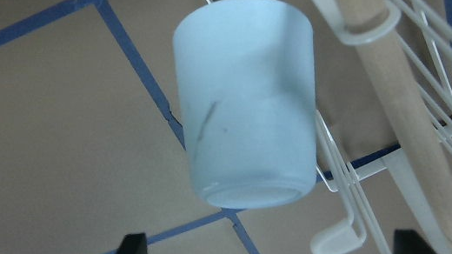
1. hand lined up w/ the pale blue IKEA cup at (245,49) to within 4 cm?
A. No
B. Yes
A. No
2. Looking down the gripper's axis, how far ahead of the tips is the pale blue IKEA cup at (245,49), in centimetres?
1.0 cm
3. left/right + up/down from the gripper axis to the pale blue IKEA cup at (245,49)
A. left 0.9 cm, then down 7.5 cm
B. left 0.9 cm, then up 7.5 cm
B. left 0.9 cm, then up 7.5 cm
